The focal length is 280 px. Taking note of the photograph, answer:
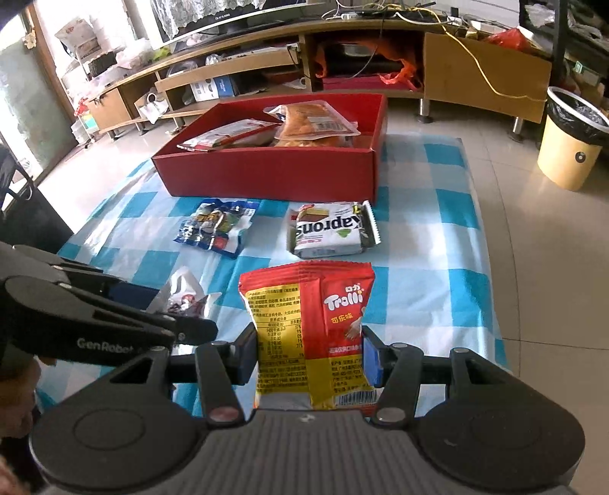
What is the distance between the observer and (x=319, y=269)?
0.142 meters

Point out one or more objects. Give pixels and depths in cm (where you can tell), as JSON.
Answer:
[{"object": "wooden TV cabinet", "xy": [343, 57], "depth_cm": 80.0}, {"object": "dark chair", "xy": [27, 213]}]

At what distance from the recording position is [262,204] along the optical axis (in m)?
0.321

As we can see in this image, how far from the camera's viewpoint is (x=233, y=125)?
33.9 centimetres

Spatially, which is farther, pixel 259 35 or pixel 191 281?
pixel 259 35

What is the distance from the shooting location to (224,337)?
230 mm

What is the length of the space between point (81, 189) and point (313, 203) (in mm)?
1608

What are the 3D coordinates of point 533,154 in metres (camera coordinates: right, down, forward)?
(0.823, -0.403, 0.722)

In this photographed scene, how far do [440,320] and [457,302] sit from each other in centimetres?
2.3

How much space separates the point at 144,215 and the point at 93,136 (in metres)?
2.222

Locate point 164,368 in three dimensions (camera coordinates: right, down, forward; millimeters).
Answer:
(-42, 31, 73)

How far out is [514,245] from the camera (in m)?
0.534

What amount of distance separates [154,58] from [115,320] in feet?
5.899

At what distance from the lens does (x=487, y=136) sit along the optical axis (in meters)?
0.803

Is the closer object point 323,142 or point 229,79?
point 323,142

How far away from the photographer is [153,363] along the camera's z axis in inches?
2.90

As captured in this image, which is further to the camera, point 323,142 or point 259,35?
point 259,35

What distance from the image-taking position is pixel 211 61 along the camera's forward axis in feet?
2.757
